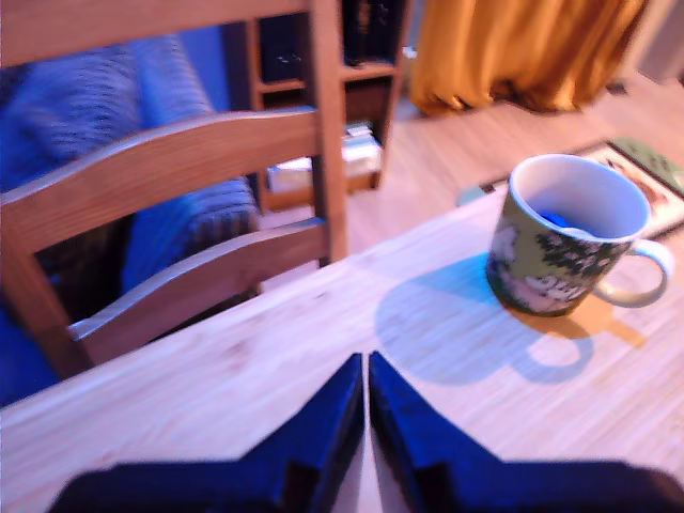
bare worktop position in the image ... (268, 364)
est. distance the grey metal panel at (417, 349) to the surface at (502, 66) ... Not in the image
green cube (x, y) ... No green cube visible
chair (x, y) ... (183, 192)
